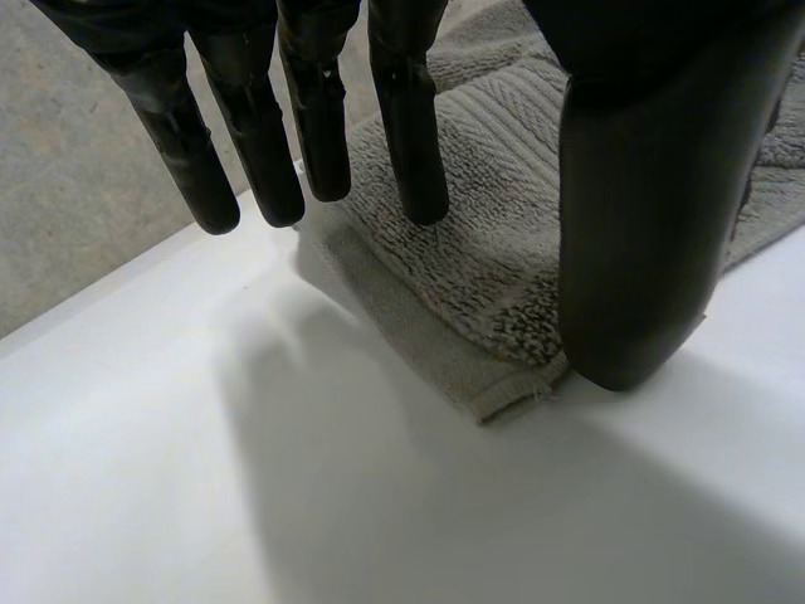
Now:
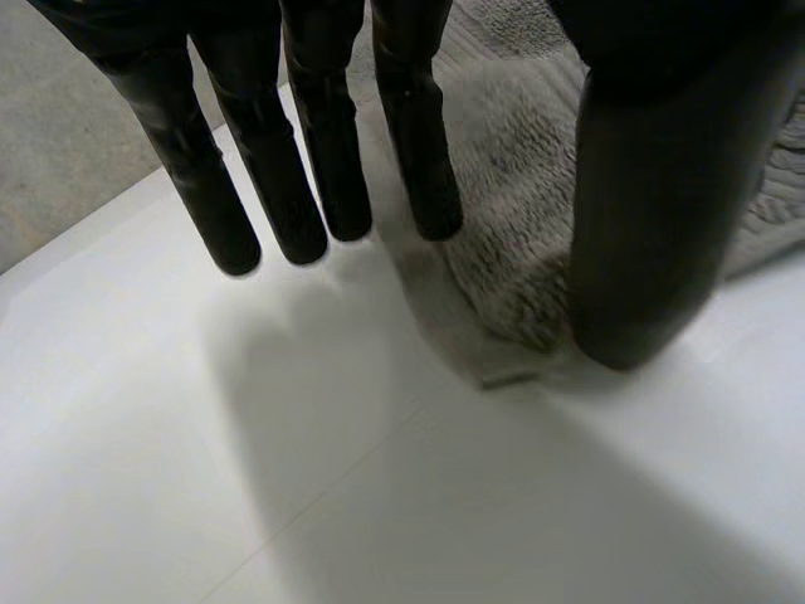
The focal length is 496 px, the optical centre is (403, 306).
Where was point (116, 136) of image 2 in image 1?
[79, 238]
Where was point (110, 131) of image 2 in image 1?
[73, 233]
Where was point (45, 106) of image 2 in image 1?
[11, 211]
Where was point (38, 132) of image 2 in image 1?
[1, 235]
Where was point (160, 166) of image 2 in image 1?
[121, 266]
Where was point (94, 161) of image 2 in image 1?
[55, 261]
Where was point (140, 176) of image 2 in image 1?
[100, 275]
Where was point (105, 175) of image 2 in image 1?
[65, 274]
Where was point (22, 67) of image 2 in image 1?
out of view
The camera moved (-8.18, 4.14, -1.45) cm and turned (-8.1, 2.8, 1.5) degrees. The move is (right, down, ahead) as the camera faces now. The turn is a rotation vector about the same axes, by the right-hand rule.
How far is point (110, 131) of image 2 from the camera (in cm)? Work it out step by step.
Match in image 1: (73, 233)
Lens distortion: small
Without the rotation = (73, 233) rotated by (8.1, -2.8, -1.5) degrees = (23, 165)
Shift in x = 23 - 110 = -87 px
Pixels from centre = 23 - 403 = -380 px
Depth = (focal length · move right - pixels from centre · move ahead) / shift = (496 · (-8.18) - (-380) · (-1.45)) / (-87) = (-4057.28 - 551) / (-87) = -4608.28 / (-87) = 53.0 cm
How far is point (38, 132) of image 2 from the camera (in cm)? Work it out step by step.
Match in image 1: (1, 235)
Lens distortion: small
Without the rotation = (1, 235) rotated by (8.1, -2.8, -1.5) degrees = (-57, 169)
Shift in x = -57 - 38 = -95 px
Pixels from centre = -57 - 403 = -460 px
Depth = (focal length · move right - pixels from centre · move ahead) / shift = (496 · (-8.18) - (-460) · (-1.45)) / (-95) = (-4057.28 - 667) / (-95) = -4724.28 / (-95) = 49.7 cm
